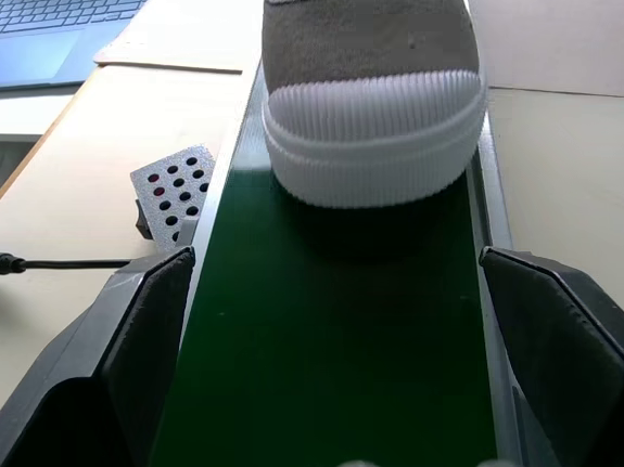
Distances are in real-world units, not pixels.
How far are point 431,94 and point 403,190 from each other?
0.029m

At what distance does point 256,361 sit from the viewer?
4.71 inches

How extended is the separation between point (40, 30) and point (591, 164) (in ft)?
1.662

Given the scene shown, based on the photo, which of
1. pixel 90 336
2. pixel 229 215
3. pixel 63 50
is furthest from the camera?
pixel 63 50

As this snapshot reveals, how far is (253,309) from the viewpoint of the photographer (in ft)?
0.425

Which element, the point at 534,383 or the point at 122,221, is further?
the point at 122,221

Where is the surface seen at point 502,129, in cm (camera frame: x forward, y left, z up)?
(21.7, -9.6, 5.3)

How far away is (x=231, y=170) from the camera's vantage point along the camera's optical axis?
171 millimetres

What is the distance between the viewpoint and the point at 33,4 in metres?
0.477

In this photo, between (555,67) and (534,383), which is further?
(555,67)

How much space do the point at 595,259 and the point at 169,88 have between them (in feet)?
0.821

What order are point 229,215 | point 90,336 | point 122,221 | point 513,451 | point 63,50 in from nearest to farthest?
point 90,336 → point 513,451 → point 229,215 → point 122,221 → point 63,50

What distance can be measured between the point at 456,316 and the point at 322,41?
88 mm

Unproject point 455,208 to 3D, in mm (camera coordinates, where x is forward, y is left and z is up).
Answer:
(142, -47, 8)

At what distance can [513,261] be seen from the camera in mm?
87

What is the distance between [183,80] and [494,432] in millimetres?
260

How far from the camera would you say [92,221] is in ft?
0.695

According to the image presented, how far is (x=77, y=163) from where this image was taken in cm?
24.2

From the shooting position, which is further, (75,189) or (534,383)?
(75,189)

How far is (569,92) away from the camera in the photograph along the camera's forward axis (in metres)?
0.231

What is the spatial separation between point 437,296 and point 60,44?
450 millimetres

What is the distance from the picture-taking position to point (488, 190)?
0.161 metres

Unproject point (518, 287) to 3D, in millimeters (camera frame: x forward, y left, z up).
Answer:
(85, -41, -11)
